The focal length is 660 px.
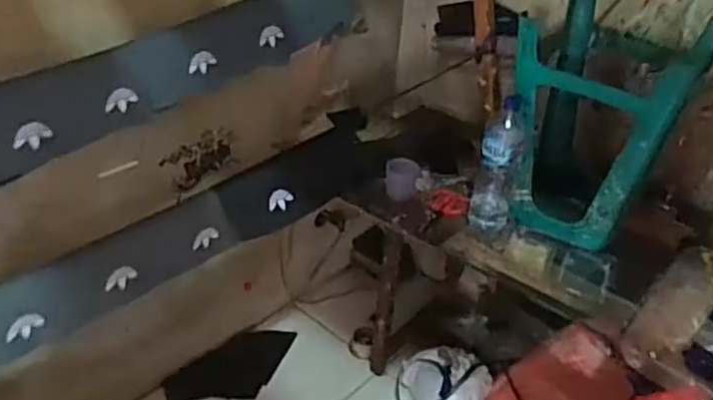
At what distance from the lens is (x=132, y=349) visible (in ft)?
5.748

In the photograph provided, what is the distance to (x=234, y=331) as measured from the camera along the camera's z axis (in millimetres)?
2047

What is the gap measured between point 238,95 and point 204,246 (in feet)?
1.544

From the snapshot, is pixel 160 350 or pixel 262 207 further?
pixel 160 350

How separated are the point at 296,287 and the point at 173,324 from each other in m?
0.443

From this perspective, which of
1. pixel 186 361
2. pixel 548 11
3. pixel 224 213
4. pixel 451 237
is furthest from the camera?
pixel 186 361

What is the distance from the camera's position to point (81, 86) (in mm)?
1075

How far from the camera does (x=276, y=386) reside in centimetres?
197.2

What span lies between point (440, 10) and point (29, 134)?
125.9cm

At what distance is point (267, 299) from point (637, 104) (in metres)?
1.266

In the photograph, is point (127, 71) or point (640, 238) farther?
point (640, 238)

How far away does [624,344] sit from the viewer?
1.282m

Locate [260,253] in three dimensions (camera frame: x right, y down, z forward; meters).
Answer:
(-0.290, 0.163, 2.004)

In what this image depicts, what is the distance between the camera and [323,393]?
1997mm

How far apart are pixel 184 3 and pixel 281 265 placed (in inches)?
36.97

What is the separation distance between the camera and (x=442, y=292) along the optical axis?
2301 mm

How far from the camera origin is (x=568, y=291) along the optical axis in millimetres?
1372

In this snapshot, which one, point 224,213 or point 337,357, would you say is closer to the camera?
point 224,213

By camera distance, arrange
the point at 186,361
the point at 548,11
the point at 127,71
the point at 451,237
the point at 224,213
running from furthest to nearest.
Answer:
the point at 186,361
the point at 548,11
the point at 451,237
the point at 224,213
the point at 127,71

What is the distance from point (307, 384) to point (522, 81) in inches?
44.72

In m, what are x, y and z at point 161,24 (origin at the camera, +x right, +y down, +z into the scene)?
(-0.399, -0.359, 1.358)

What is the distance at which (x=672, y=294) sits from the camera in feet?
4.243

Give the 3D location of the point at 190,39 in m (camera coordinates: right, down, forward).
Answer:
(-0.296, -0.287, 1.185)
